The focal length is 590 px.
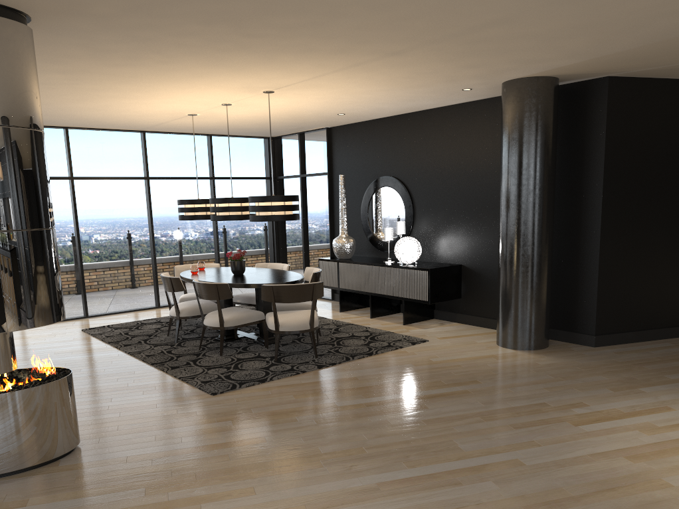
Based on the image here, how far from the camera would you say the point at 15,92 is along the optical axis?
3.48 metres

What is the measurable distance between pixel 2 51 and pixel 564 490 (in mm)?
3976

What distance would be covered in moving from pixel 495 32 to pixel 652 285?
3.59m

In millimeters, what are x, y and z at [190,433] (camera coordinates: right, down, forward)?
(-1064, 1276, 4081)

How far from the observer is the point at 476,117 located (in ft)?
23.5

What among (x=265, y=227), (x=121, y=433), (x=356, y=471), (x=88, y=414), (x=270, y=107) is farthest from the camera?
(x=265, y=227)

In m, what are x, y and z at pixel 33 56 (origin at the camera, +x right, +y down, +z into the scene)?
(-1.83, -1.18, 3.64)

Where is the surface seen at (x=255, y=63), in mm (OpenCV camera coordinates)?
(-691, -1563, 4993)

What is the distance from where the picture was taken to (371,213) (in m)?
8.72

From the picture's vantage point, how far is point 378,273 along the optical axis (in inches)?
308

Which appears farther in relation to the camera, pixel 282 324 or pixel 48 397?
pixel 282 324

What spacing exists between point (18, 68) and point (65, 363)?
3553mm

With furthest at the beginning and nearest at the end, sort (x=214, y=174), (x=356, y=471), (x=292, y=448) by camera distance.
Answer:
1. (x=214, y=174)
2. (x=292, y=448)
3. (x=356, y=471)

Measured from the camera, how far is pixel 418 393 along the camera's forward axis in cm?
481

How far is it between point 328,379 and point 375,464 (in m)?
1.80

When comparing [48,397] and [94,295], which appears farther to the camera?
[94,295]

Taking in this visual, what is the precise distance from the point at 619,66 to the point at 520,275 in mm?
2110

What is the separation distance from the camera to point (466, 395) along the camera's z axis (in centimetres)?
473

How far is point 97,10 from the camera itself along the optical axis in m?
3.57

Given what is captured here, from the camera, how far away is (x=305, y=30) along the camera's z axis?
4108 millimetres

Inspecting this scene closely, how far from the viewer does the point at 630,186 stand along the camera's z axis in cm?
612

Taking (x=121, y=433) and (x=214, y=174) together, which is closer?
(x=121, y=433)

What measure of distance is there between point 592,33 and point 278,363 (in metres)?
3.88
